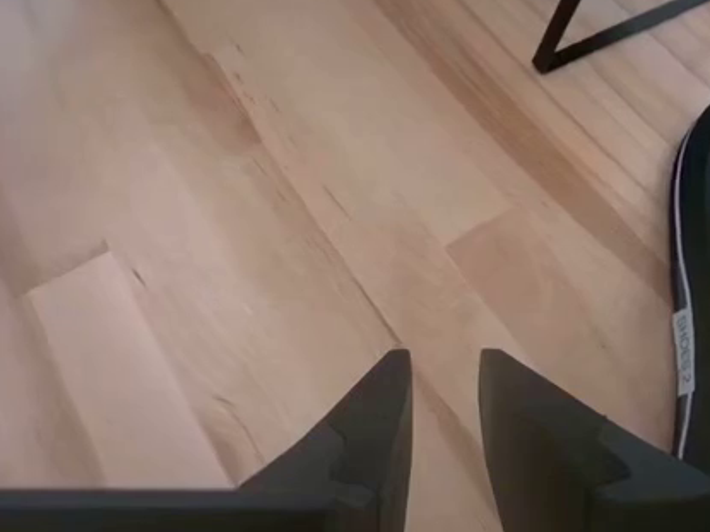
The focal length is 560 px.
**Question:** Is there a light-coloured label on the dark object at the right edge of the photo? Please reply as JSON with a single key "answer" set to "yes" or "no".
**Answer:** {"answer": "yes"}

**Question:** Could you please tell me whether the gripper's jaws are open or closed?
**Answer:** Open

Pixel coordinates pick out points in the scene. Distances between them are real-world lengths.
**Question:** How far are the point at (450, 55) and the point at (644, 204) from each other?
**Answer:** 5.7 inches

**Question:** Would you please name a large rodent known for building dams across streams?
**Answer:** The beaver

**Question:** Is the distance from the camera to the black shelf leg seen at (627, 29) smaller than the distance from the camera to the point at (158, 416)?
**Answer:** No

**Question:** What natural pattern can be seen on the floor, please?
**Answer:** Wood grain

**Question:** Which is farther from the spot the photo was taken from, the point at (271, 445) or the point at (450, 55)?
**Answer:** The point at (450, 55)

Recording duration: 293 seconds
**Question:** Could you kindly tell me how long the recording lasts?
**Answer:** 293 seconds

